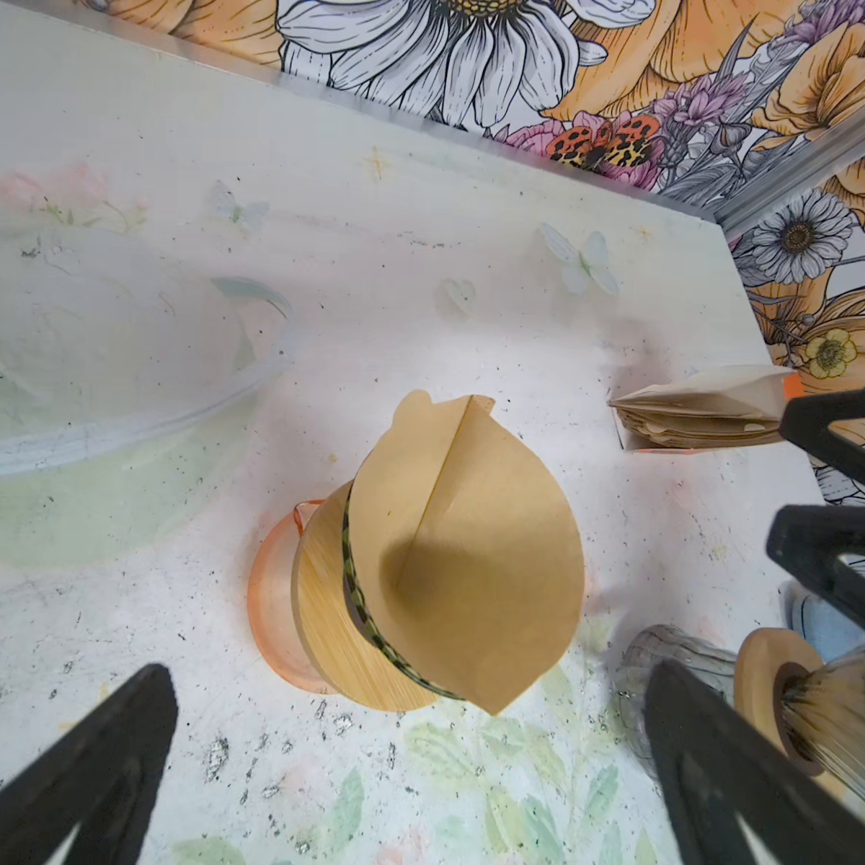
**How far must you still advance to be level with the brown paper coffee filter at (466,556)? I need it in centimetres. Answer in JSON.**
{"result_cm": 9.8}

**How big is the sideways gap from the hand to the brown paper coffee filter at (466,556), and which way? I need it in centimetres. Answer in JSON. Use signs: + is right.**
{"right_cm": 2.4}

